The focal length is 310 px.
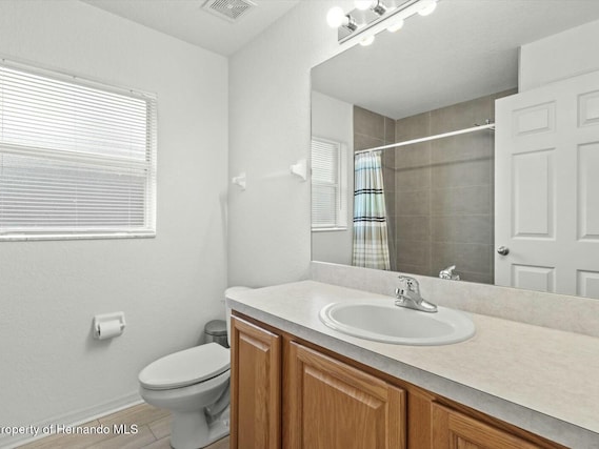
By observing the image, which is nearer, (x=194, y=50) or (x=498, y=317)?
(x=498, y=317)

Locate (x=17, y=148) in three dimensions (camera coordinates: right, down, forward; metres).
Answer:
(-1.56, -0.42, 1.68)

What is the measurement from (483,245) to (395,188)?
0.45 metres

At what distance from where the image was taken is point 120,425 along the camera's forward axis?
184cm

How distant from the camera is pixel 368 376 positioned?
0.87 meters

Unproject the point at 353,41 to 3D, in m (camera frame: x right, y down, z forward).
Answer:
(0.28, -0.95, 1.64)

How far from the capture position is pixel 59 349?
1783 millimetres

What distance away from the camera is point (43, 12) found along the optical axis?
1719mm

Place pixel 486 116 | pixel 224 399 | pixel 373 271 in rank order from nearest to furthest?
pixel 486 116 → pixel 373 271 → pixel 224 399

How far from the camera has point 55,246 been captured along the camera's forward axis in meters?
1.77

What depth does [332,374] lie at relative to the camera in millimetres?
959

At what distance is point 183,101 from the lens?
7.49 feet

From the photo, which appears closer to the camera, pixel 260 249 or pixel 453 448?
pixel 453 448

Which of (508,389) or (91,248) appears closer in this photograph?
(508,389)

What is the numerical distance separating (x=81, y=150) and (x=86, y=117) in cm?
22

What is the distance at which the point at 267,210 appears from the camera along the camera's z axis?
85.1 inches

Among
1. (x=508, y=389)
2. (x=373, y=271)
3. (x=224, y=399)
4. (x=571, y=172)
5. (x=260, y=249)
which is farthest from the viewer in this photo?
(x=260, y=249)

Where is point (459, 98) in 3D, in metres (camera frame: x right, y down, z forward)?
(0.64, -0.51, 1.28)

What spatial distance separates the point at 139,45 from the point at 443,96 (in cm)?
195

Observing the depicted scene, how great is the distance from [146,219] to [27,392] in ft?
3.82

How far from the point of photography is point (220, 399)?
6.04ft

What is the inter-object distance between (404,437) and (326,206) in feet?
3.90

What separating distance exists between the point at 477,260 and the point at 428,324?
0.31 meters
